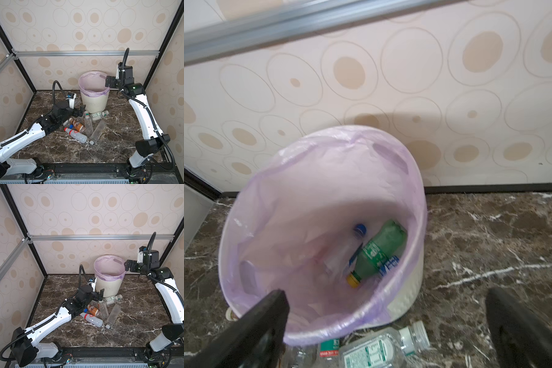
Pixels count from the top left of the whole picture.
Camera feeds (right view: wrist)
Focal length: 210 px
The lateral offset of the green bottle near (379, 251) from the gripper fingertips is 1.2cm left.
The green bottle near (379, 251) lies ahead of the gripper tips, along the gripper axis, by 28.0cm.
